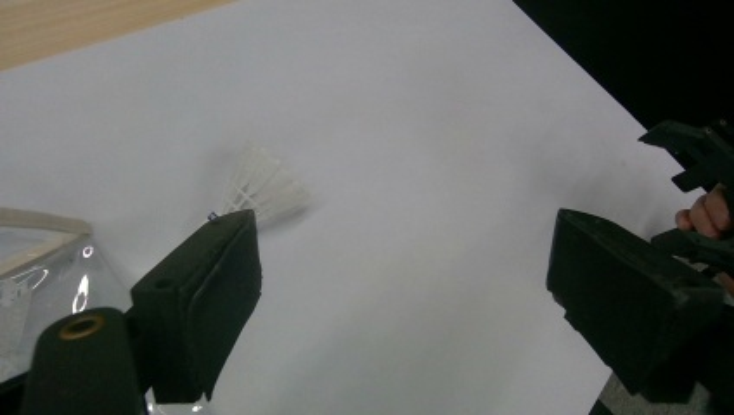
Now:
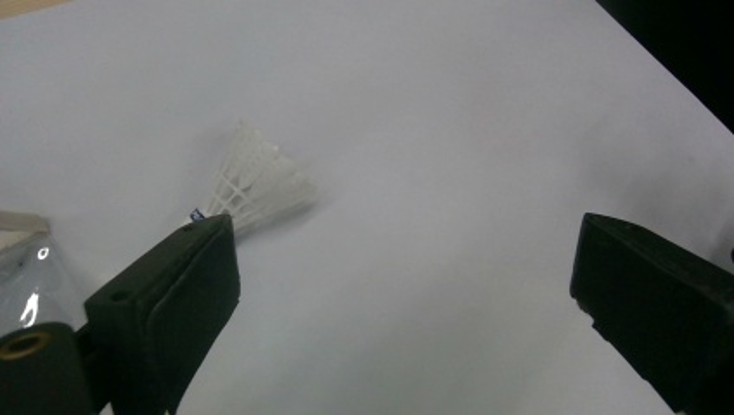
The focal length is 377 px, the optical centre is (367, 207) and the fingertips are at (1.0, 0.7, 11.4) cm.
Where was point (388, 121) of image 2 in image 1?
[367, 136]
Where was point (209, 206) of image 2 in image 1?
[223, 209]
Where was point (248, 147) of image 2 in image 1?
[255, 162]
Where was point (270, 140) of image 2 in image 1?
[273, 155]
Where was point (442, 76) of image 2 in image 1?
[411, 97]
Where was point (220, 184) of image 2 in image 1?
[233, 191]
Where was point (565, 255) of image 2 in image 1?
[530, 250]
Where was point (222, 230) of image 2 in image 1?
[247, 224]
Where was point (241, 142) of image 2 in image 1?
[249, 158]
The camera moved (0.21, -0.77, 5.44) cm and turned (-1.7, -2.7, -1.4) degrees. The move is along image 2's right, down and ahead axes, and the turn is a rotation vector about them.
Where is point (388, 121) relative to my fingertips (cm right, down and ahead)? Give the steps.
In image 1: (367, 136)
Lens distortion: small
Corrected for the turn = (367, 136) rotated by (1.7, 2.7, 1.4) degrees = (387, 124)
Disparity in y = 124 − 121 = 3 px, too small to triangulate
Depth ≈ 29.8 cm
Right of the camera = (x − centre x) × depth / focal length = (388 − 367) × 29.8 / 377 = 1.7 cm
Down from the camera = (y − centre y) × depth / focal length = (121 − 207) × 29.8 / 377 = -6.8 cm
Offset = (right, down, depth) − fingertips = (1.7, -6.8, 29.8) − (1.0, 0.7, 11.4) = (0.7, -7.5, 18.4) cm
Between the fingers? no
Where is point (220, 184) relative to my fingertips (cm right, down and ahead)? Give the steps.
In image 1: (233, 191)
Lens distortion: small
Corrected for the turn = (233, 191) rotated by (1.7, 2.7, 1.4) degrees = (253, 177)
Disparity in x = 253 − 220 = 33 px
Pixels from centre = 253 − 367 = -114 px
Depth = (focal length × move right − pixels from centre × move ahead) / disparity = (377 × 0.21 − (-114) × 5.44) / 33 = (79.17 − (-620.16)) / 33 = 699.33 / 33 = 21.2 cm
Right of the camera = (x − centre x) × depth / focal length = (220 − 367) × 21.2 / 377 = -8.3 cm
Down from the camera = (y − centre y) × depth / focal length = (184 − 207) × 21.2 / 377 = -1.3 cm
Offset = (right, down, depth) − fingertips = (-8.3, -1.3, 21.2) − (1.0, 0.7, 11.4) = (-9.3, -2.0, 9.8) cm
Between the fingers? no
